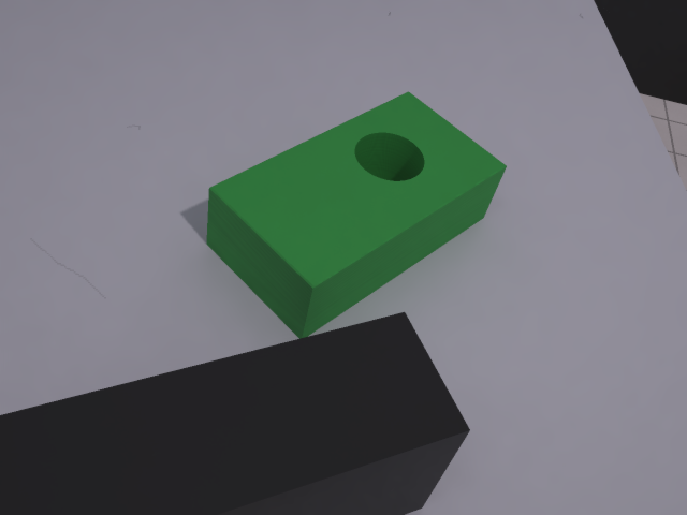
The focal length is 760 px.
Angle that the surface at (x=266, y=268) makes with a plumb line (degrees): 0°
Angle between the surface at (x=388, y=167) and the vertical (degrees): 0°
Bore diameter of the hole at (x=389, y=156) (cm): 2.7 cm
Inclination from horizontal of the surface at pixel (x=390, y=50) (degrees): 0°
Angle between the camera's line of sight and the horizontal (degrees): 48°
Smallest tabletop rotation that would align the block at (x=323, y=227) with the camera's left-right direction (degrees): 43°
